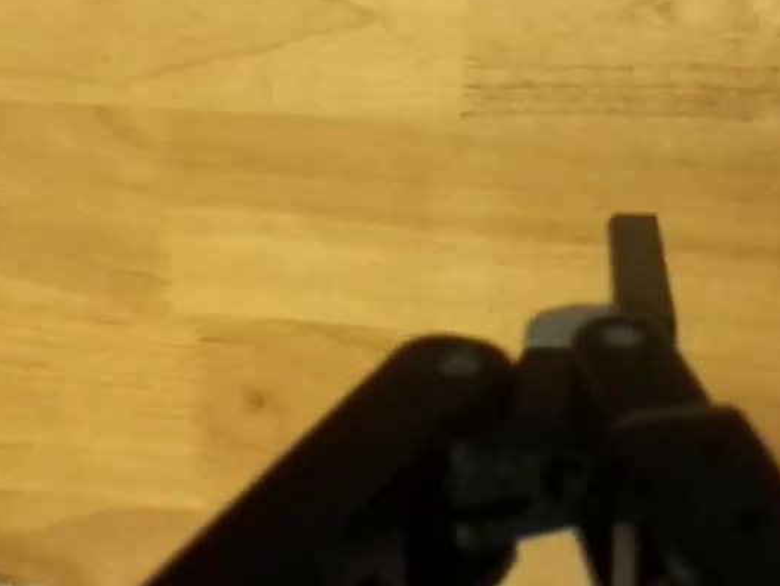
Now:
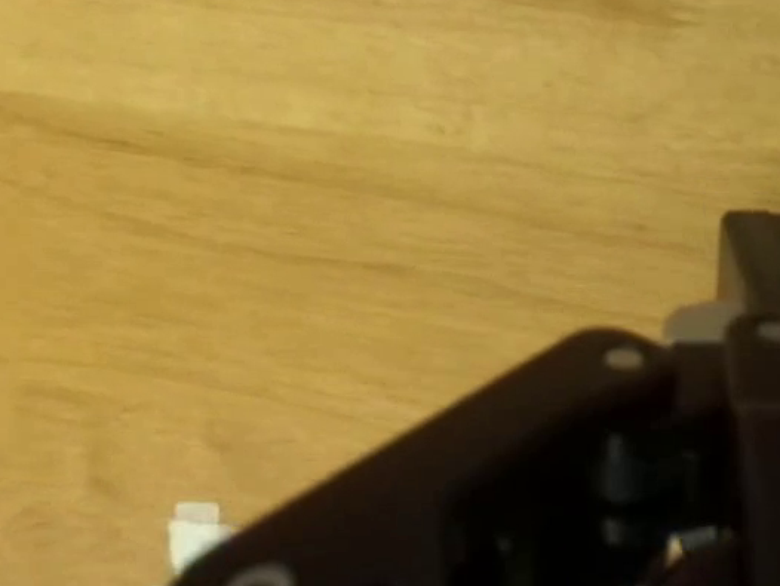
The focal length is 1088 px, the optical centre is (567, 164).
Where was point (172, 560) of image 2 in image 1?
out of view
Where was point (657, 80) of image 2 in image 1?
out of view
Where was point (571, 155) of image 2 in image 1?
[761, 353]
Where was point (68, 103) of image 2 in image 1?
[393, 330]
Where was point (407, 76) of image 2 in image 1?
hidden
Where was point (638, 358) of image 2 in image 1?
on the gripper
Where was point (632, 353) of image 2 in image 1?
on the gripper
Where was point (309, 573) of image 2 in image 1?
on the gripper
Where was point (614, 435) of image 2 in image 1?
on the gripper
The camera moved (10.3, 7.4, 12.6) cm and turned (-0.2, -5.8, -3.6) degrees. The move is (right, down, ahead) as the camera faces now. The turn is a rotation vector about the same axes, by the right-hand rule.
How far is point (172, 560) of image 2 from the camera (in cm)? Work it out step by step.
In image 1: out of view, so can't triangulate
Depth ≈ 29.3 cm
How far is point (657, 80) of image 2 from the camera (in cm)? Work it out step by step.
In image 1: out of view, so can't triangulate
Depth ≈ 24.9 cm
